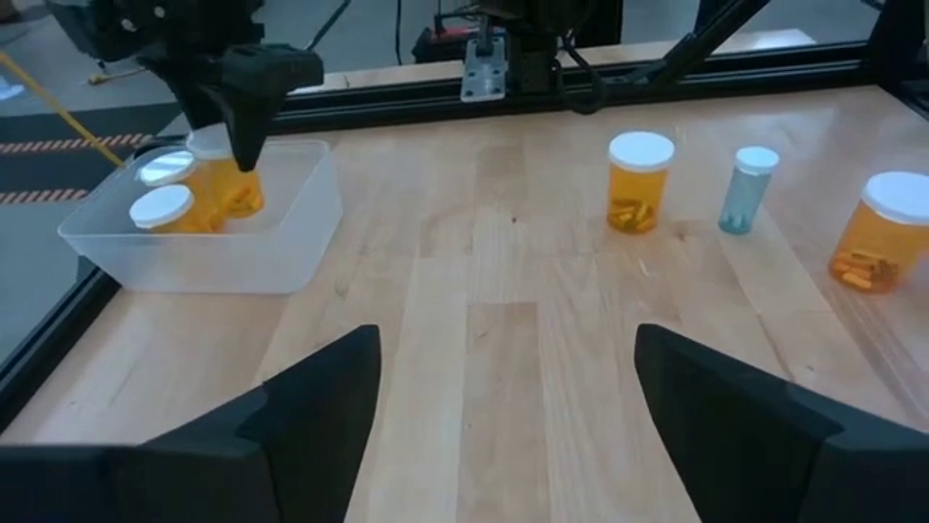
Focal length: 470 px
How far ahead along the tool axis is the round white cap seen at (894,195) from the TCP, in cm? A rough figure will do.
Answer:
The round white cap seen at (894,195) is 17 centimetres ahead.
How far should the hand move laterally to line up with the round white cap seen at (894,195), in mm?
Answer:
Best guess: 236 millimetres to the right.
